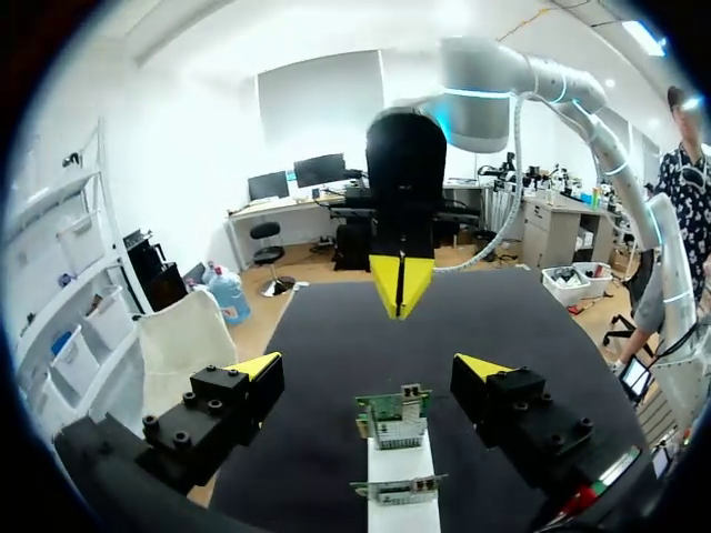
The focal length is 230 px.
Depth-wise, which is further back, point (x=386, y=132) or point (x=352, y=257)? Format: JSON Answer: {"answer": "point (x=352, y=257)"}
Depth-wise, which is further back, point (x=263, y=190) or point (x=373, y=308)? Format: JSON Answer: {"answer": "point (x=263, y=190)"}
Depth-wise, which is further back, point (x=374, y=402) or point (x=433, y=451)? Format: JSON Answer: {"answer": "point (x=433, y=451)"}
